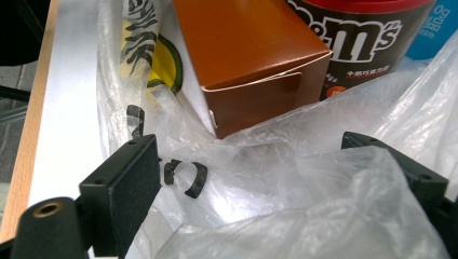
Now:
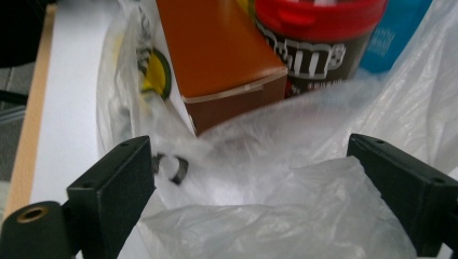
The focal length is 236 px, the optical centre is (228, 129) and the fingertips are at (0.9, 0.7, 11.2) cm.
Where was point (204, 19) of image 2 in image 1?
out of view
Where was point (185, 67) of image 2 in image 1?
[202, 50]
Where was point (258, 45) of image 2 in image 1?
[291, 24]
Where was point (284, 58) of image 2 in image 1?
[321, 40]
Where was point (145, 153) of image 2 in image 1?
[152, 151]
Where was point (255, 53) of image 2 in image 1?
[288, 33]
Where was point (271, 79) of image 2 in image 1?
[311, 61]
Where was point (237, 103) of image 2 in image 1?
[268, 91]
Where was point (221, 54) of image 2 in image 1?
[246, 34]
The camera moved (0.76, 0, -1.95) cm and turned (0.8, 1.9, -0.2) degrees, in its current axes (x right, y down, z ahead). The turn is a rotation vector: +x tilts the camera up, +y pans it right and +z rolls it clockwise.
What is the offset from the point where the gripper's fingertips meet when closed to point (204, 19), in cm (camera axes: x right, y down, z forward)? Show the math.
Same point in image 1: out of view, so can't triangulate
Depth by eye ≈ 13.3 cm
Right of the camera = (x − centre x) × depth / focal length = (204 − 228) × 13.3 / 236 = -1.4 cm
Down from the camera = (y − centre y) × depth / focal length = (19 − 129) × 13.3 / 236 = -6.2 cm
From the fingertips = (right, down, depth) − fingertips = (-1.4, -6.2, 13.3) − (0.9, 0.7, 11.2) = (-2.3, -6.9, 2.1) cm
Would closing now pinch that exact spot? no
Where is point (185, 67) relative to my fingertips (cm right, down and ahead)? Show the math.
Same point in image 1: (202, 50)
Lens distortion: small
With the camera's turn undone = (202, 50) rotated by (-0.8, -1.9, 0.2) degrees = (194, 53)
Parallax in y = 53 − 67 = -14 px
Pixels from centre = 53 − 129 = -76 px
Depth = (focal length × move down − pixels from centre × move ahead) / parallax = (236 × 0 − (-76) × (-1.95)) / (-14) = (0 − 148.2) / (-14) = -148.2 / (-14) = 10.6 cm
Right of the camera = (x − centre x) × depth / focal length = (185 − 228) × 10.6 / 236 = -1.9 cm
Down from the camera = (y − centre y) × depth / focal length = (67 − 129) × 10.6 / 236 = -2.8 cm
From the fingertips = (right, down, depth) − fingertips = (-1.9, -2.8, 10.6) − (0.9, 0.7, 11.2) = (-2.8, -3.5, -0.6) cm
Would closing now pinch that exact spot? no
